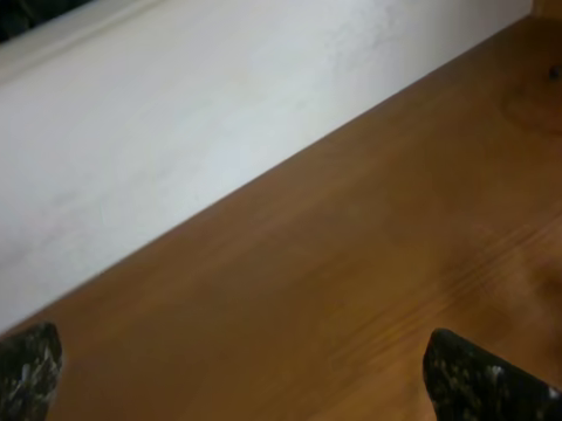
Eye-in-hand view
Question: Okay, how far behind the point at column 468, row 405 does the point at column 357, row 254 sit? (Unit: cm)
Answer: 51.4 cm

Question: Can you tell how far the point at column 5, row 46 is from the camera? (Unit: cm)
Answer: 45.9 cm

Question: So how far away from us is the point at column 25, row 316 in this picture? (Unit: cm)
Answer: 65.4 cm

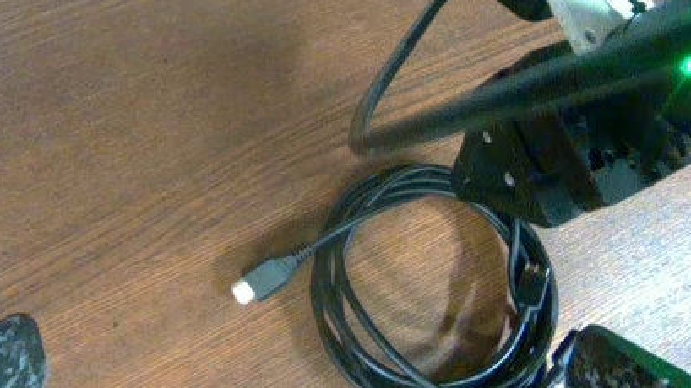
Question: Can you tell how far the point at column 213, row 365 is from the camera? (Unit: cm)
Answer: 32.1 cm

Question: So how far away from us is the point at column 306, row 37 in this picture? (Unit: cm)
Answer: 39.0 cm

